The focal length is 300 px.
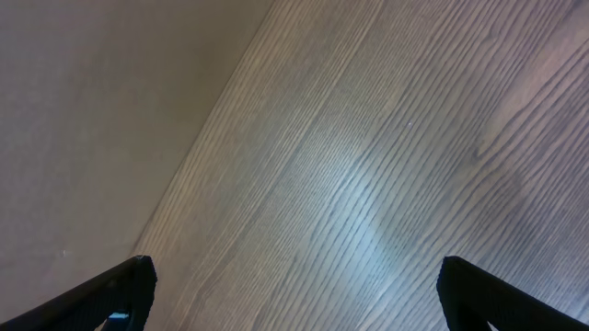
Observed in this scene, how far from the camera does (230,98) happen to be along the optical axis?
494 mm

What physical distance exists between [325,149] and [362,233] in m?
0.127

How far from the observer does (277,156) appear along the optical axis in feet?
1.490

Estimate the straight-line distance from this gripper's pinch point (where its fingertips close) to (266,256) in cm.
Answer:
36.6

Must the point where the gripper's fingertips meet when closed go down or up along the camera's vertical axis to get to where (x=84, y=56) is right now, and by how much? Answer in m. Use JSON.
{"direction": "up", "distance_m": 0.148}

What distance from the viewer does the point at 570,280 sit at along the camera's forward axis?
32.0 centimetres

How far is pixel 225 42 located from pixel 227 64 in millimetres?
36

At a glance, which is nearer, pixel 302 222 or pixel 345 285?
pixel 345 285

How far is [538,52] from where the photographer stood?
0.350m

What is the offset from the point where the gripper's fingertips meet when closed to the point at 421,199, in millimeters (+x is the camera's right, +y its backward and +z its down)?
(166, -284, 11)

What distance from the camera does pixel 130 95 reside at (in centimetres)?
37.3

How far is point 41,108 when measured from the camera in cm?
30.3

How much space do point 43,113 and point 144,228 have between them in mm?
277

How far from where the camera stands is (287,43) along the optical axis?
1.531 feet

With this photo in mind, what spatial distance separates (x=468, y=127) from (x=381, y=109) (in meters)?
0.109

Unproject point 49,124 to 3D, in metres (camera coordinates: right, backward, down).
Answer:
(-0.260, -0.316, -0.043)

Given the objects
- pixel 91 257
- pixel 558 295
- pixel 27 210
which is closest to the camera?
pixel 558 295

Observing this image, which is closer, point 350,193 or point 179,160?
point 350,193

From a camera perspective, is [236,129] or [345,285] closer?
[345,285]

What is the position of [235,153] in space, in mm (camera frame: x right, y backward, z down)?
(-91, -480, -18)

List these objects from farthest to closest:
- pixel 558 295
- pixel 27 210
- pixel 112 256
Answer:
pixel 112 256
pixel 27 210
pixel 558 295

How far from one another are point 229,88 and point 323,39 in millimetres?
171

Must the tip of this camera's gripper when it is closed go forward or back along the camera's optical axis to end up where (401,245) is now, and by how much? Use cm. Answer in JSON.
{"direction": "forward", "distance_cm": 28.7}

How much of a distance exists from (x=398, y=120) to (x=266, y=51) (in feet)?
0.774

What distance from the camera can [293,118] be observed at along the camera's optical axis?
1.480 feet

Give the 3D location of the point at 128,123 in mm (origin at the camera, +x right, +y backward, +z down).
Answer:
(-217, -393, -54)

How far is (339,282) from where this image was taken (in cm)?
40.4
